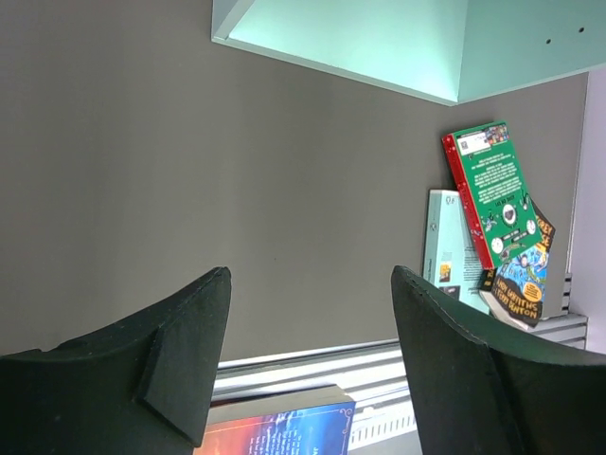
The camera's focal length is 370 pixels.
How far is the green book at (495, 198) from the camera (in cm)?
53.3
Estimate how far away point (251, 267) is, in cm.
40.8
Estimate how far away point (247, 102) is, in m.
0.388
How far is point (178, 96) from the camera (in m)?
0.355
